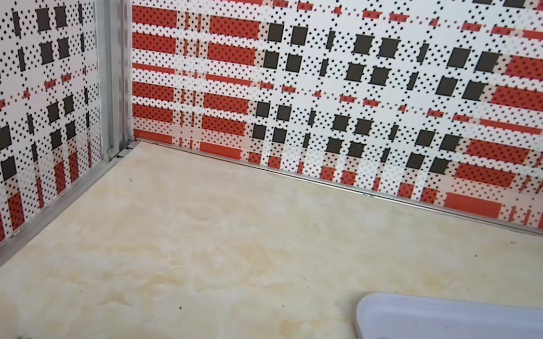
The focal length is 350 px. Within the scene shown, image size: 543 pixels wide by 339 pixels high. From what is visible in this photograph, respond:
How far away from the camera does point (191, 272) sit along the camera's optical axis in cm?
31.1

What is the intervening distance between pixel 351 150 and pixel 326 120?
0.056 meters

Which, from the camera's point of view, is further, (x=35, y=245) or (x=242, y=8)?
(x=242, y=8)

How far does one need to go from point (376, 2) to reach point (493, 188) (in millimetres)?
286

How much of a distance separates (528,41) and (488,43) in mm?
37

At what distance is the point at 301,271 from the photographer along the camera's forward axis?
13.60 inches

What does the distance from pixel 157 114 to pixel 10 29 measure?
0.244 metres

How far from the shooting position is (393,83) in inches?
19.30

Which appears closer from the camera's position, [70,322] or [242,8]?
[70,322]

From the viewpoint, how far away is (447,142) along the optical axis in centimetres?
52.0

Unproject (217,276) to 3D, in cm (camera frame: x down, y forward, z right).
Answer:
(9.0, 31.4, -5.0)

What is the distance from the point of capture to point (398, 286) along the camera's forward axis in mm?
357

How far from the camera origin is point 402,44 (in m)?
0.468

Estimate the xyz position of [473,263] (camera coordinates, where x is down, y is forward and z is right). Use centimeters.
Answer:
(9.1, 41.2, 20.0)

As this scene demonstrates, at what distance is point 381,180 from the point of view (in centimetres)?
55.4

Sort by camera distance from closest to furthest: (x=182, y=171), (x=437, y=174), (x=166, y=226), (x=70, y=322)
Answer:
(x=70, y=322) < (x=166, y=226) < (x=182, y=171) < (x=437, y=174)

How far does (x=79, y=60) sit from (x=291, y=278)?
359mm

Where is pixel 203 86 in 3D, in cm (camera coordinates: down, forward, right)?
(-11.4, 50.5, -10.3)

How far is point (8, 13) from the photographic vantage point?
29.3 cm

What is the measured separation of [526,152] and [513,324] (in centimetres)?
25.0

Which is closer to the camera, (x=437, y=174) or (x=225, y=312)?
(x=225, y=312)

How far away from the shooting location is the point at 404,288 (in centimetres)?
35.7

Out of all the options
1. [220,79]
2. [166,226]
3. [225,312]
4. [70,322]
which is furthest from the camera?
[220,79]
